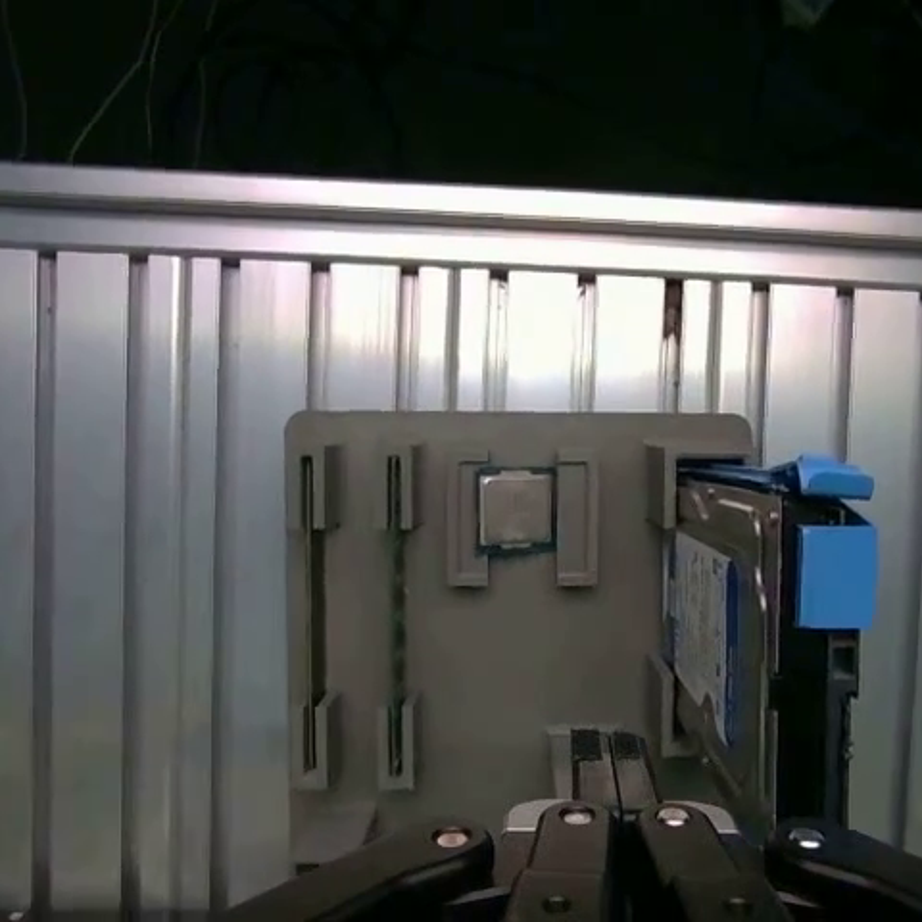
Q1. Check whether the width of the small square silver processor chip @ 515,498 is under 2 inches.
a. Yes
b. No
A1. a. Yes

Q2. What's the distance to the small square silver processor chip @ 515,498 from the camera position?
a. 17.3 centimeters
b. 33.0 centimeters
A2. b. 33.0 centimeters

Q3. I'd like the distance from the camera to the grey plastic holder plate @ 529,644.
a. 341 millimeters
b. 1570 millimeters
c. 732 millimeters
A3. a. 341 millimeters

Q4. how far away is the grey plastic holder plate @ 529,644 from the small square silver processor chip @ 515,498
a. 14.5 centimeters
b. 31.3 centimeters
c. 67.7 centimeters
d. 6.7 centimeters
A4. d. 6.7 centimeters

